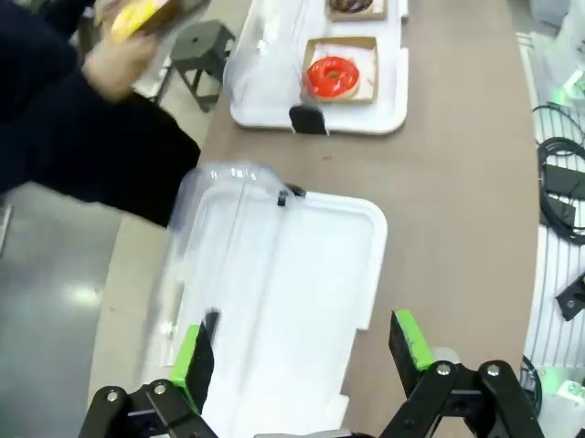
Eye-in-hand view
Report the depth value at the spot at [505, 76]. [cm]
About 47.8 centimeters.
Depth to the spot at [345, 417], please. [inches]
About 16.5 inches.
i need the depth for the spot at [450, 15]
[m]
Roughly 0.534 meters from the viewpoint.
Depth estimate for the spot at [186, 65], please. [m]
The camera is 1.439 meters from the spot at [186, 65].
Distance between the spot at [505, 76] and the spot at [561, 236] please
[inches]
Straight line: 13.3 inches.
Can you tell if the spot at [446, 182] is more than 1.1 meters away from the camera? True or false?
false
